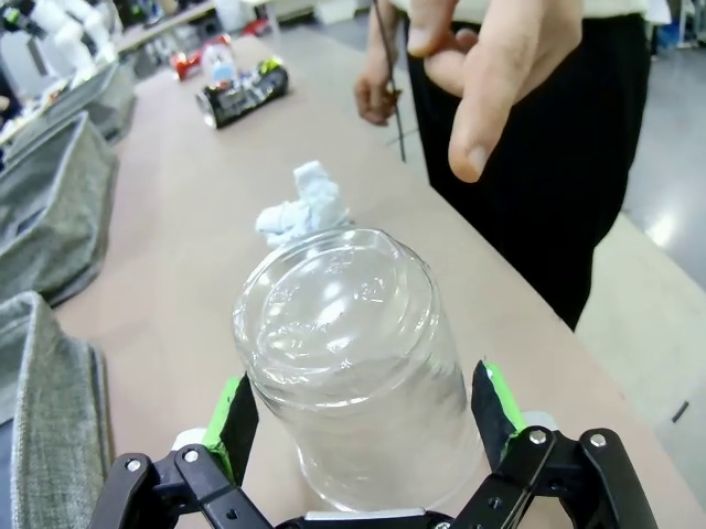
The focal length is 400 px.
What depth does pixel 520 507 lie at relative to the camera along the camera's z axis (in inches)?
2.76

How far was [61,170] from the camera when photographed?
1.011 feet

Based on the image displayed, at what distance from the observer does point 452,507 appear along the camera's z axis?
0.491 feet

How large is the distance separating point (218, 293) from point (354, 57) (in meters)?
3.12

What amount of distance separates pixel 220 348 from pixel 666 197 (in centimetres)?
182.3

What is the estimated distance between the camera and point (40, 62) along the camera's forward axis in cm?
202.9

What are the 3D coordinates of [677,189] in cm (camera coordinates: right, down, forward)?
(144.5, -37.8, 132.9)

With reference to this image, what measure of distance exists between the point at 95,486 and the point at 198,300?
146mm

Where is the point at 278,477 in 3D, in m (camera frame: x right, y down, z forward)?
(-0.035, 0.099, 0.177)

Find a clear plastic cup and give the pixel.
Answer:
(353,365)

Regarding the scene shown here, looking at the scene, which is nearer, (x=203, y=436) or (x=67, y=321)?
(x=203, y=436)

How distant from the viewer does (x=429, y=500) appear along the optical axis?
0.499 feet

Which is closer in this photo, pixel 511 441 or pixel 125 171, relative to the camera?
pixel 511 441

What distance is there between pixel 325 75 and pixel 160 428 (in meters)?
2.95

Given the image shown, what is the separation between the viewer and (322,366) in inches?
4.50

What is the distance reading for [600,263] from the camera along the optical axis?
1200 millimetres

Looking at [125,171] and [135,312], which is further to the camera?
[125,171]

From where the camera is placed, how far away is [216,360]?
232 mm
